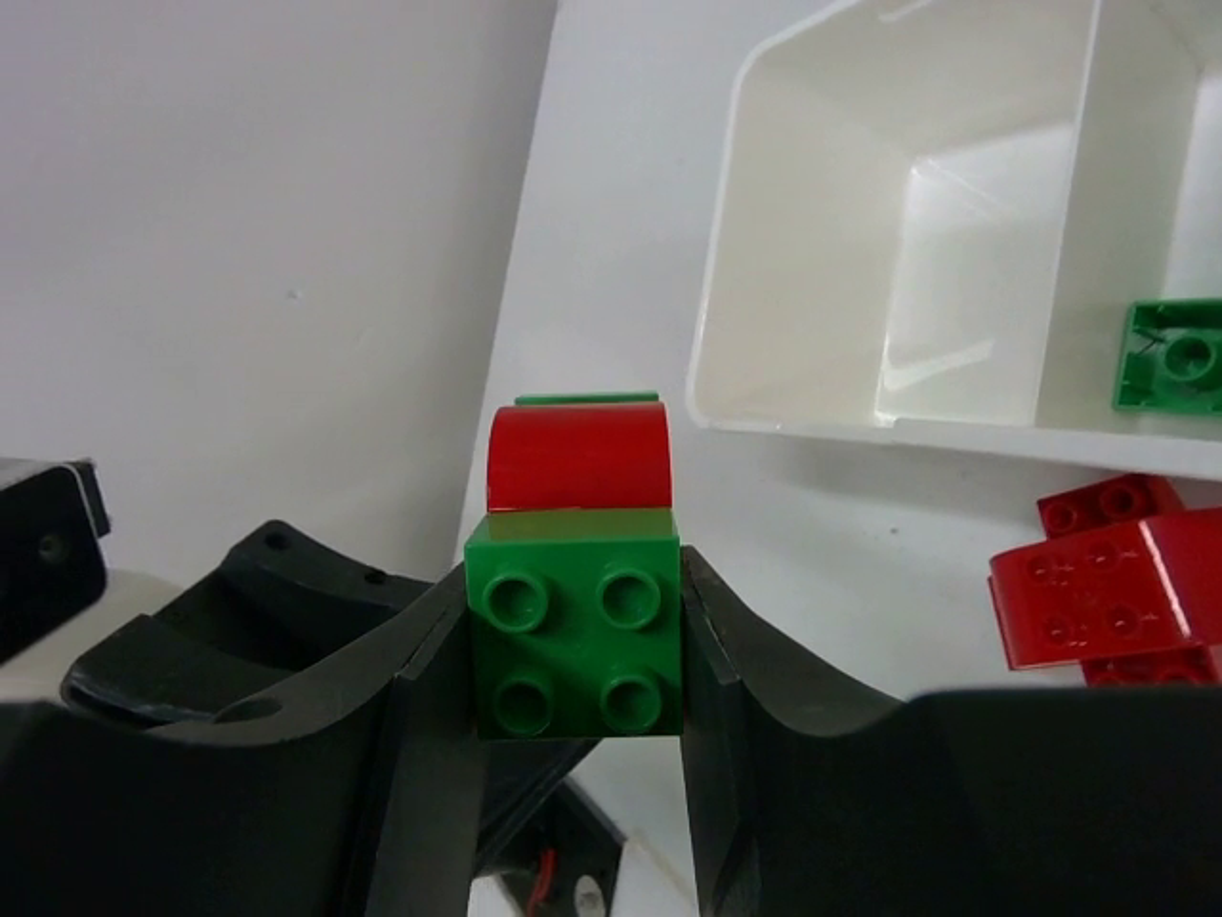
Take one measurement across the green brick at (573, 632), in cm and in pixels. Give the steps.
Real size ≈ 3.5 cm
Endpoints: (571, 510), (575, 736)
Apparent size = sqrt((575 - 571)^2 + (736 - 510)^2) = 226 px
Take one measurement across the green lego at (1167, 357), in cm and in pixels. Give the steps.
Real size ≈ 3.0 cm
Endpoints: (1167, 302), (1167, 411)
Apparent size = 411 - 302 = 109 px
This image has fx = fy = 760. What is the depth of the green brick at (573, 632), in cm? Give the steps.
Distance = focal length * real size / apparent size = 760 * 3.5 / 226 = 11.8 cm
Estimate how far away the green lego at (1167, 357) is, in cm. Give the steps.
Distance = focal length * real size / apparent size = 760 * 3.0 / 109 = 20.9 cm
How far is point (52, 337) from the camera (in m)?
0.58
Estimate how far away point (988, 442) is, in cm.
17.8
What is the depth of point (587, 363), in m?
0.54
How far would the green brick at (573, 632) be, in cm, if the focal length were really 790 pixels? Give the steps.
Distance = focal length * real size / apparent size = 790 * 3.5 / 226 = 12.2 cm
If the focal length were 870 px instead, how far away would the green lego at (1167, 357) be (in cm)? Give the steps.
Distance = focal length * real size / apparent size = 870 * 3.0 / 109 = 23.9 cm
